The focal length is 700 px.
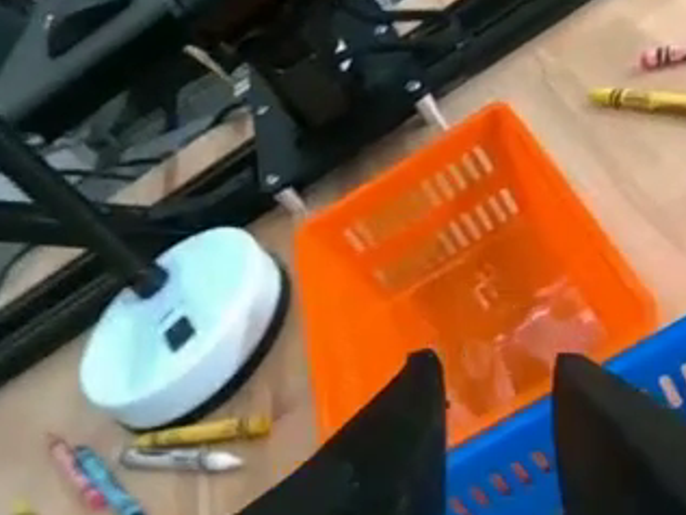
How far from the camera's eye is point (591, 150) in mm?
337

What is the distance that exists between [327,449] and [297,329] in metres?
0.307

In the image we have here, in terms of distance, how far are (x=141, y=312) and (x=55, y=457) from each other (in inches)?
3.89

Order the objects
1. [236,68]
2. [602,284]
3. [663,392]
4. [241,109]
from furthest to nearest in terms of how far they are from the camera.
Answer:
1. [241,109]
2. [236,68]
3. [602,284]
4. [663,392]

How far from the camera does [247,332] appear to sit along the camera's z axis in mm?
377

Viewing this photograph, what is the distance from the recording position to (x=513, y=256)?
316mm

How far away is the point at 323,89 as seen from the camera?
1.441 feet

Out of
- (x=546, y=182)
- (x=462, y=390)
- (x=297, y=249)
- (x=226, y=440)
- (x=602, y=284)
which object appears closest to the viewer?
(x=602, y=284)

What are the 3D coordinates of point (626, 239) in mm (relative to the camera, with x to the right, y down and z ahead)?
(122, -8, 289)

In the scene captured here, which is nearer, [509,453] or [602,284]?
[509,453]

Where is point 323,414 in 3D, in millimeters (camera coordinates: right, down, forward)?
(-6, 53, 238)

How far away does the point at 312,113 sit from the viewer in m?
0.449

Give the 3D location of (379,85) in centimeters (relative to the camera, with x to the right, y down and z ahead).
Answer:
(2.5, -11.0, 44.9)

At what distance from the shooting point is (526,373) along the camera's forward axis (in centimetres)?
27.0

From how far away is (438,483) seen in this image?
8.2 cm

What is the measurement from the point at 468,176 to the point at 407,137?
0.424 feet

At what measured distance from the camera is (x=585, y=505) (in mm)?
84

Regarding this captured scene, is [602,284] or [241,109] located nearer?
[602,284]

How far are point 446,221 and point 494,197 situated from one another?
25mm

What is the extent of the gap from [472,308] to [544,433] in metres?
0.122

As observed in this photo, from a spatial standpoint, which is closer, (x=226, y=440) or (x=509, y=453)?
(x=509, y=453)

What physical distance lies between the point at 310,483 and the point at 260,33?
38.2 centimetres

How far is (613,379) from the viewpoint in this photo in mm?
89
